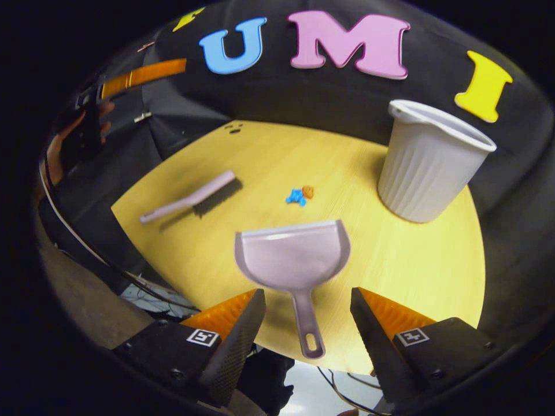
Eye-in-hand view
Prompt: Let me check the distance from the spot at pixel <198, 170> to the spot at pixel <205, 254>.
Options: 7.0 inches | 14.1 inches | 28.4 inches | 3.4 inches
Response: 14.1 inches

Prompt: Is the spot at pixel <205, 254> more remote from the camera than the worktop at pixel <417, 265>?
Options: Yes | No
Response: Yes

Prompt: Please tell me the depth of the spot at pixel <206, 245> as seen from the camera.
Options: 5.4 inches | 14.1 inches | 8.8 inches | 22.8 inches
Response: 14.1 inches

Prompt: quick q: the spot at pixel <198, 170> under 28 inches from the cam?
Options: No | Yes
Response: Yes

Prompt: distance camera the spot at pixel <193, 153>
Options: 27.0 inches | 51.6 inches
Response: 27.0 inches

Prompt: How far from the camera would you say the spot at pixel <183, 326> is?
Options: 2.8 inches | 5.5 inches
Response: 2.8 inches

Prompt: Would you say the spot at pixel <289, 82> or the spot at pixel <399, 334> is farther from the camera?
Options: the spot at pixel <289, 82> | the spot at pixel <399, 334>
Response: the spot at pixel <289, 82>

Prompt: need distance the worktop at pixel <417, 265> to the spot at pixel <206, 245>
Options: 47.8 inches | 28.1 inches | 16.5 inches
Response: 16.5 inches

